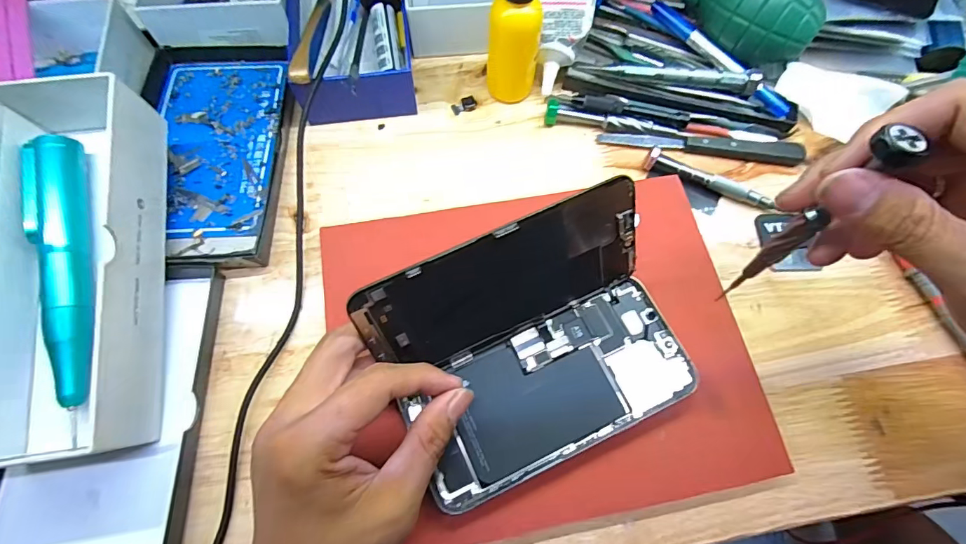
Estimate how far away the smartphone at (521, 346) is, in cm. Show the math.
Edge pixels: (353, 326), (636, 194)
Actual size parallel to the image plane: about 15.9 cm
Size in the image = sqrt((636 - 353)^2 + (326 - 194)^2) = 312 px
Focal length: about 450 px
Depth = focal length * actual size / size in the image = 450 * 15.9 / 312 = 22.9 cm
